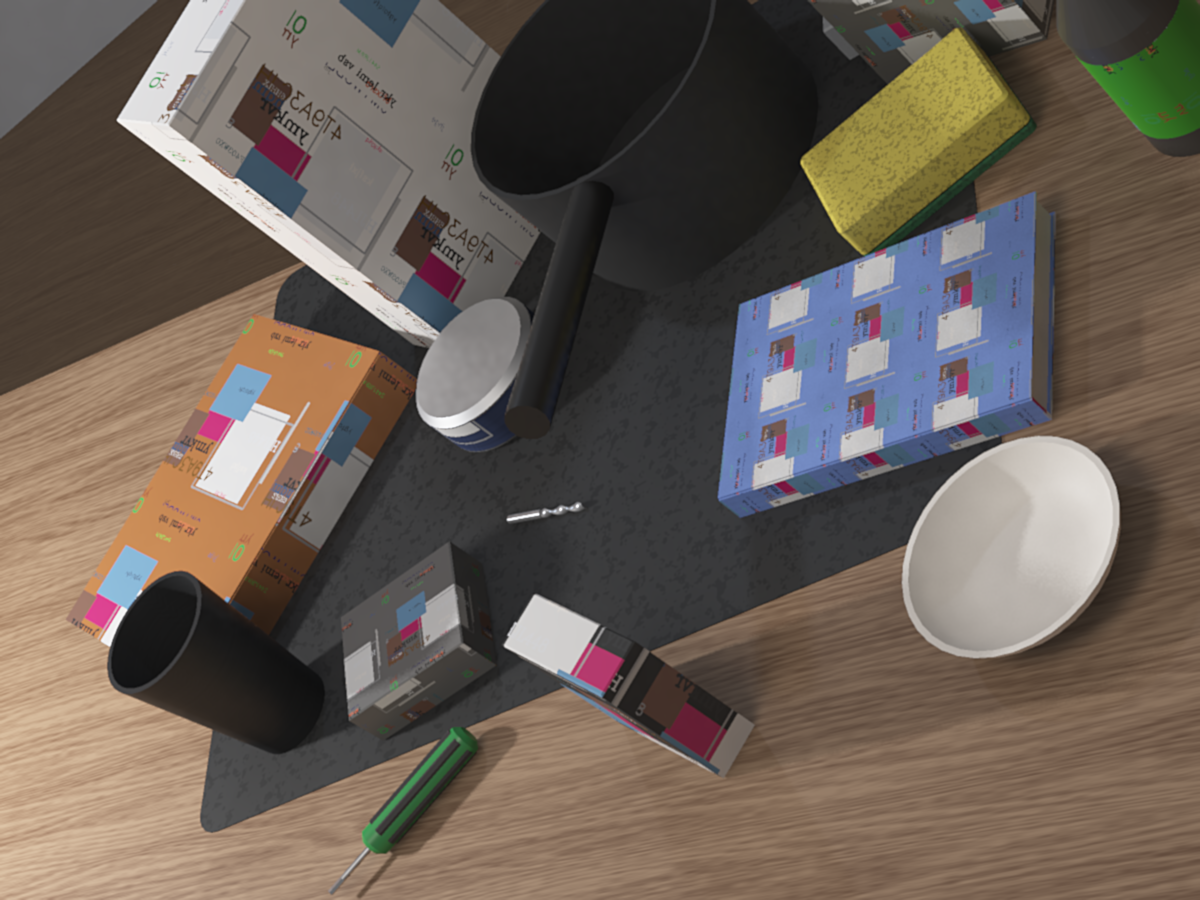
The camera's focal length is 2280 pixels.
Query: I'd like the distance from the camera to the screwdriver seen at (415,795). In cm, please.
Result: About 114.0 cm
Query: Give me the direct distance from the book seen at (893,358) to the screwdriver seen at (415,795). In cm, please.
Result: About 32.3 cm
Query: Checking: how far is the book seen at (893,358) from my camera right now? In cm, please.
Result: About 106.6 cm
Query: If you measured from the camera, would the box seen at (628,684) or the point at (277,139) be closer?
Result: The box seen at (628,684)
